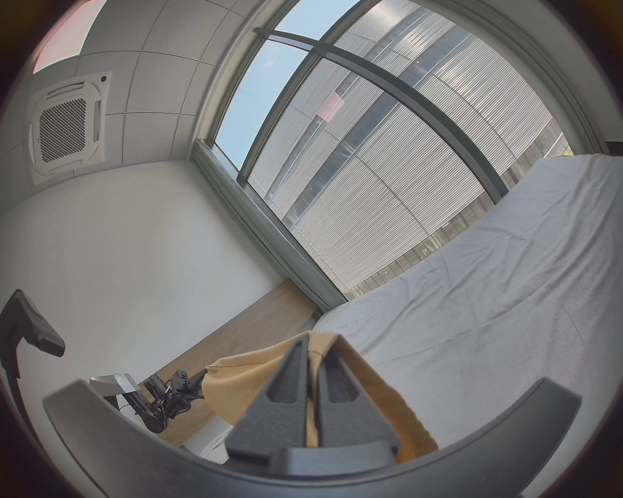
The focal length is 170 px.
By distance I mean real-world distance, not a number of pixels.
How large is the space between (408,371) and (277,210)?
157.9 cm

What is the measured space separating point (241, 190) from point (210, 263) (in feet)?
2.46

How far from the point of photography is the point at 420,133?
81.9 centimetres

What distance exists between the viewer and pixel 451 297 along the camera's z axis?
46.3cm

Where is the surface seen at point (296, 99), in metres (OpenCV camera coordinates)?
(-0.119, -1.299, 1.157)

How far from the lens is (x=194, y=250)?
125.1 cm

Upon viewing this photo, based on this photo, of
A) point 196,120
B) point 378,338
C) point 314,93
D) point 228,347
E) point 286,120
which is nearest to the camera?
point 378,338

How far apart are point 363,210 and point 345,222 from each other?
168 mm

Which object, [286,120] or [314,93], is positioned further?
[286,120]

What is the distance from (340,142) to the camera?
111.3cm

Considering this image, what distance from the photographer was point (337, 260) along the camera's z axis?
1.41m

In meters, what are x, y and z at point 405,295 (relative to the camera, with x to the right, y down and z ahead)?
(0.464, 0.230, 0.739)

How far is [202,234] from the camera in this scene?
54.27 inches

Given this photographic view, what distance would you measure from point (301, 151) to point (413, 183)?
36.04 inches

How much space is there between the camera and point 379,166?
1.03m

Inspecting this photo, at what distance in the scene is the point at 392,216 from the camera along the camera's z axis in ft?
3.56

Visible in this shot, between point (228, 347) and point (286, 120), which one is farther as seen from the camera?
point (286, 120)

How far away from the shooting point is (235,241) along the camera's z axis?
1556 mm

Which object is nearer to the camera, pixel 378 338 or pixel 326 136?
pixel 378 338

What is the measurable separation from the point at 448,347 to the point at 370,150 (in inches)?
46.25

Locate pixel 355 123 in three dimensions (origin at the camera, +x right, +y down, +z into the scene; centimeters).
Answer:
(32.2, -90.0, 100.9)

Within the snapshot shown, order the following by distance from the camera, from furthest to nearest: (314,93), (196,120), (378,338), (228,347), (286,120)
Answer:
1. (196,120)
2. (286,120)
3. (314,93)
4. (228,347)
5. (378,338)

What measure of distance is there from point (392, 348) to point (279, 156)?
1.64m
